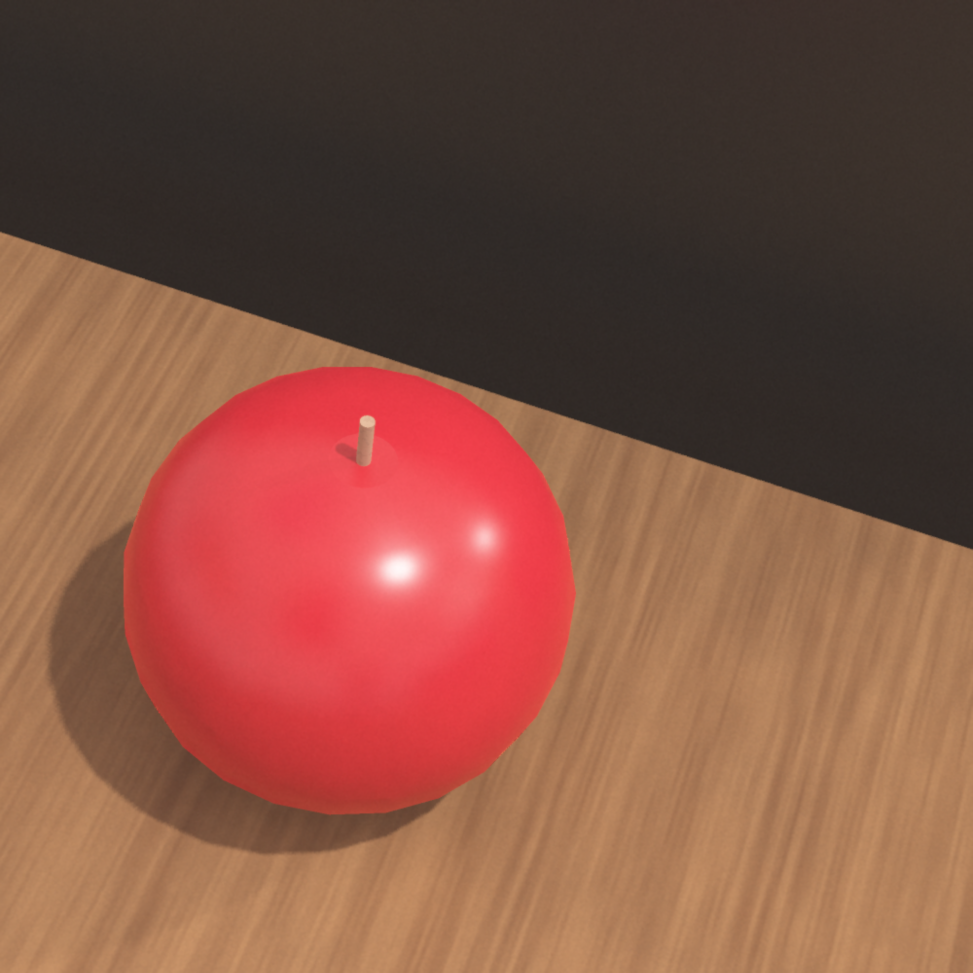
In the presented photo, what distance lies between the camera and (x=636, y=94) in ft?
1.43

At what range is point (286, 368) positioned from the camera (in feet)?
1.50

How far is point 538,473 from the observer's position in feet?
1.22

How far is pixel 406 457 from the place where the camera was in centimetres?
35.0

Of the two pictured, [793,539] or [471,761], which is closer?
[471,761]

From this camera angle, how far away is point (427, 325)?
50.8 cm

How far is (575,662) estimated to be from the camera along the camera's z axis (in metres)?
0.42

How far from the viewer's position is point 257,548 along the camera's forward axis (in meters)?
0.34

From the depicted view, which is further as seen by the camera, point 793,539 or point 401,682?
point 793,539

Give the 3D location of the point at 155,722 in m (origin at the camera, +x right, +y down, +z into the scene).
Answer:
(-0.063, 0.045, 0.399)

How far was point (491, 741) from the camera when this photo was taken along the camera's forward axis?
359mm

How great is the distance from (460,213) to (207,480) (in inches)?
5.75

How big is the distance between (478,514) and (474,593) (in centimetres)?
1.4

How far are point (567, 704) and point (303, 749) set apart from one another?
80 millimetres

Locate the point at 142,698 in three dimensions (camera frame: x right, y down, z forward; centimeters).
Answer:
(-6.6, 4.1, 40.2)

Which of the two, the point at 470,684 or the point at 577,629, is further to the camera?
the point at 577,629

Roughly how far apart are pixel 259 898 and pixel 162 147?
0.639ft

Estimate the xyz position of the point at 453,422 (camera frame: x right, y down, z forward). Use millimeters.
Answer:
(-6, -11, 361)

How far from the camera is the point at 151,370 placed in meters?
0.45

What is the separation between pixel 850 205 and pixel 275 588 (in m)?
0.17

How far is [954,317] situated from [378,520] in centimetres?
16.8
